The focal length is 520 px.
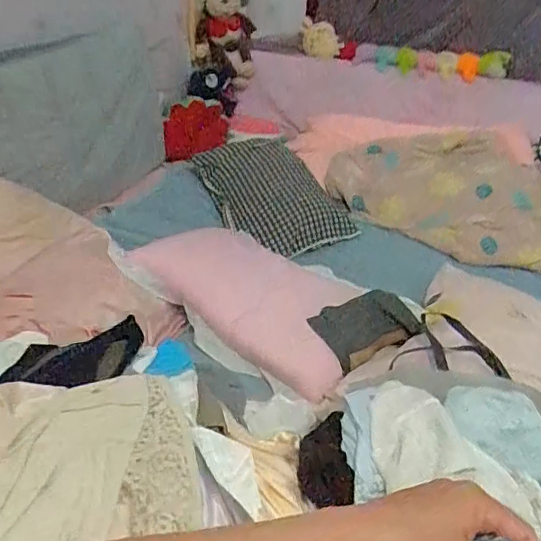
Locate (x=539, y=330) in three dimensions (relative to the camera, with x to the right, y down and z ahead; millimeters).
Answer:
(634, 141, 1234)

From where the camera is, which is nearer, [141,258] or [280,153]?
[141,258]

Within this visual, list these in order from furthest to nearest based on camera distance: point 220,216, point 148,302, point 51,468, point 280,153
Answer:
point 280,153 > point 220,216 > point 148,302 > point 51,468

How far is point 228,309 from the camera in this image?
1374 millimetres

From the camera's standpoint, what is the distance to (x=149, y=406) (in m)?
0.780

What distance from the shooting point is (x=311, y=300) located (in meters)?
1.352

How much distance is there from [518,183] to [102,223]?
1.389 meters

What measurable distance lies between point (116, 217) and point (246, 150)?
58.1 cm

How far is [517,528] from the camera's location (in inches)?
13.09

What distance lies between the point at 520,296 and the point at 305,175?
3.134 feet

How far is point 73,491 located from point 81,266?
2.375ft

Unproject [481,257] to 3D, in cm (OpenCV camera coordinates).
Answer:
(65.6, -4.1, 162.8)

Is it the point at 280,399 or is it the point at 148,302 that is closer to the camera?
the point at 280,399

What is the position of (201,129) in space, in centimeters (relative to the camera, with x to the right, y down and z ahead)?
(-31.7, -64.8, 240.4)

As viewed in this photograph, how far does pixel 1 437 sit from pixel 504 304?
3.712 feet

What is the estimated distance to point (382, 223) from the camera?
1.919 metres

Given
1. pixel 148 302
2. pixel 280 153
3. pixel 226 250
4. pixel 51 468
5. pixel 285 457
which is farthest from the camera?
pixel 280 153

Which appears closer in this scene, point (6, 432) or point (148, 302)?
point (6, 432)

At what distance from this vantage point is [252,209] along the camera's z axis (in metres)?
1.894

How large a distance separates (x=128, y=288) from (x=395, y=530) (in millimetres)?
1102

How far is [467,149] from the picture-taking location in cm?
185.3

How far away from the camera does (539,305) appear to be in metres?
1.280

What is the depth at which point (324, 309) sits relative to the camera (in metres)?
1.307
